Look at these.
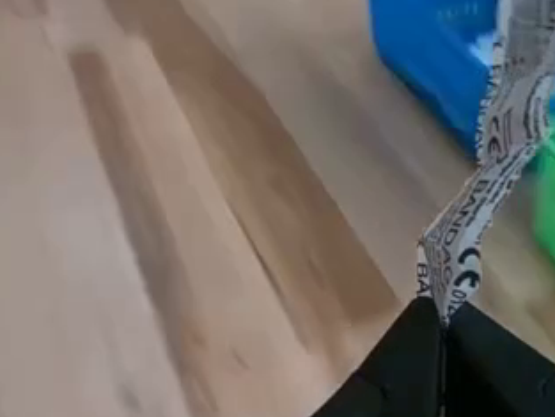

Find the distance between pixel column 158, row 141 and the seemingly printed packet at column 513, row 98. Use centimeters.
I get 22.1 cm.
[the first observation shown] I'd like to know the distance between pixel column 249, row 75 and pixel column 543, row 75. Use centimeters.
Just about 25.2 cm.
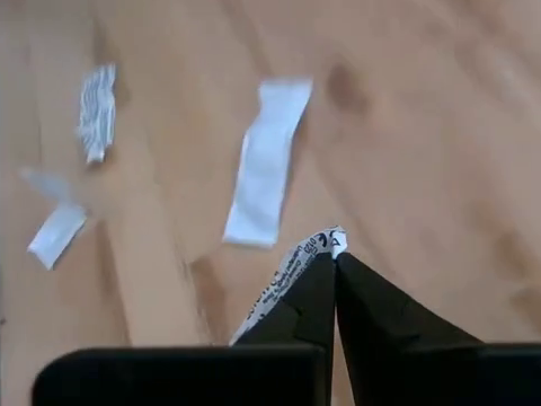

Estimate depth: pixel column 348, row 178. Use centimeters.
16.3 cm from the camera.
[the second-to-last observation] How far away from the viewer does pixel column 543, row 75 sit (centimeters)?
It's 9.2 cm away.
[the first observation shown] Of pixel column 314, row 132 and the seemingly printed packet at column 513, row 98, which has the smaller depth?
That would be the seemingly printed packet at column 513, row 98.
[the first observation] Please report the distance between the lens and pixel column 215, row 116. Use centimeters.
I'd estimate 30.8 cm.
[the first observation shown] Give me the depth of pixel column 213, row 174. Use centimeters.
About 27.9 cm from the camera.
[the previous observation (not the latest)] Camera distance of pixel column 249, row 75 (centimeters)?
33.2 cm from the camera.
